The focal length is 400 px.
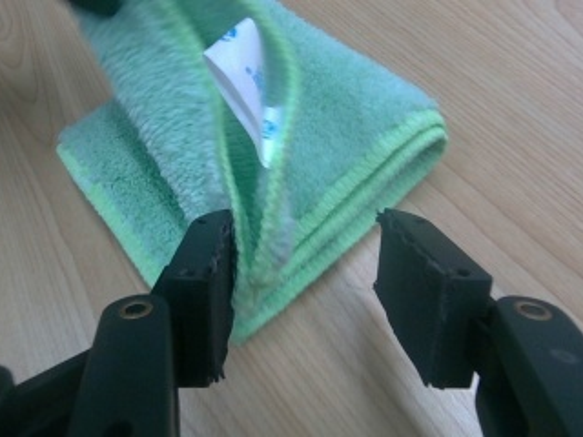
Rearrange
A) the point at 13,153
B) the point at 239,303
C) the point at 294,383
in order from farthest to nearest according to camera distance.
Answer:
the point at 13,153
the point at 294,383
the point at 239,303

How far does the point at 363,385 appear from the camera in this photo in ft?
0.400

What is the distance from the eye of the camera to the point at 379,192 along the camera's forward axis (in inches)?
5.51

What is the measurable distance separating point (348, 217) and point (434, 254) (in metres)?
0.057

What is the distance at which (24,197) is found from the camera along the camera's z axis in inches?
7.04

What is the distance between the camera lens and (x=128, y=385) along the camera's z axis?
0.051 metres

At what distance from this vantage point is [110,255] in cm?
15.7

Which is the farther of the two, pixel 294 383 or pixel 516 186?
pixel 516 186

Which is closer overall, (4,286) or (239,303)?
(239,303)

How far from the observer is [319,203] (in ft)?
0.430

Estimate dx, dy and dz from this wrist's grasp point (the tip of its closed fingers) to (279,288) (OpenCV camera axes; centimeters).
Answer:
(-0.7, 1.7, 1.8)

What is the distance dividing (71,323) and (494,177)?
16.7cm

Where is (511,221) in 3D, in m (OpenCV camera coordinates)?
(0.076, 0.001, 0.140)

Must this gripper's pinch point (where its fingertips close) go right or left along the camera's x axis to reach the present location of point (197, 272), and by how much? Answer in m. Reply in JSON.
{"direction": "left", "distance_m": 0.020}

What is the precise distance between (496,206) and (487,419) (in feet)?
0.308

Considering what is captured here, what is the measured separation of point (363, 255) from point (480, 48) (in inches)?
4.53

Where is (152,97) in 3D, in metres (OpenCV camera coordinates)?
(-0.045, -0.039, 0.125)

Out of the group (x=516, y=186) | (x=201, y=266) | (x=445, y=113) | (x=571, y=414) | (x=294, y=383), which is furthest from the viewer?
(x=445, y=113)

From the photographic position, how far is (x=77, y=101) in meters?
0.207

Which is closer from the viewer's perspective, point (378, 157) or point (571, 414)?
point (571, 414)

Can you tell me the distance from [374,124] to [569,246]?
0.247 feet

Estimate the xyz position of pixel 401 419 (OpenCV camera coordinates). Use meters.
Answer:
(0.032, 0.059, 0.116)

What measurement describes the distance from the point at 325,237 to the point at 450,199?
5.1 cm

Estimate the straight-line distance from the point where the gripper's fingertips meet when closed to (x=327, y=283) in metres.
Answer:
0.032

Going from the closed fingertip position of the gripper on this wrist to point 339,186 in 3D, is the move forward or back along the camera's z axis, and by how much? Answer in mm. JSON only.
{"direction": "forward", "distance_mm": 19}

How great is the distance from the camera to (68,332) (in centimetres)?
14.4

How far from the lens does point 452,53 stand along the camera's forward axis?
183 millimetres
